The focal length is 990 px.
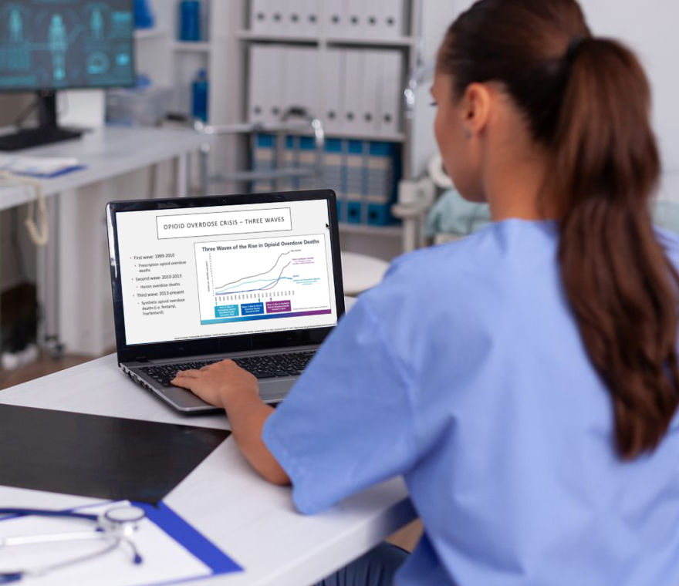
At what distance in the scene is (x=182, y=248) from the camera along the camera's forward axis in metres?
1.42

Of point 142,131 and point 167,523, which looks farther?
point 142,131

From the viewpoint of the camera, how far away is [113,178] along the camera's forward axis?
3545 mm

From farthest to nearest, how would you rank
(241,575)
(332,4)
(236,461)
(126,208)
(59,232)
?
(332,4), (59,232), (126,208), (236,461), (241,575)

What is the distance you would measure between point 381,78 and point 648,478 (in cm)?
324

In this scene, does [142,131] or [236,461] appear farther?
[142,131]

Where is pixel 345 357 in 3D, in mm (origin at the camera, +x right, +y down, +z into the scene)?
(6, 62, 954)

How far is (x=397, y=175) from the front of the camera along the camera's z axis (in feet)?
14.1

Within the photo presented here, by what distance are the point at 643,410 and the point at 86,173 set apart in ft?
7.01

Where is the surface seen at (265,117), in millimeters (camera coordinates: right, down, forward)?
(-315, -751, 4246)

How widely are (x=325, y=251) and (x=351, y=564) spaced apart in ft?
1.49

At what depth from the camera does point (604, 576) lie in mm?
953

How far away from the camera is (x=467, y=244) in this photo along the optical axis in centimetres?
95

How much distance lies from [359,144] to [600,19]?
1074 millimetres

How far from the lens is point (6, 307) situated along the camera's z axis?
4043 mm

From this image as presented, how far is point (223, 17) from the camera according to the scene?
4.18 meters

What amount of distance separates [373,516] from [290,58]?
3336 mm

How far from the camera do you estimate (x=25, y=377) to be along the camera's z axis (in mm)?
3332

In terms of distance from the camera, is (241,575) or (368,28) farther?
(368,28)

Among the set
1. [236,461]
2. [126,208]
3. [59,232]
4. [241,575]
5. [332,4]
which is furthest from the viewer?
[332,4]

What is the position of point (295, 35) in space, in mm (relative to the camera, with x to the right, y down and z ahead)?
(-184, -1088, 4184)

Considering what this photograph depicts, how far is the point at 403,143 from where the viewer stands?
423 centimetres

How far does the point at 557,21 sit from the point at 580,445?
0.40 m
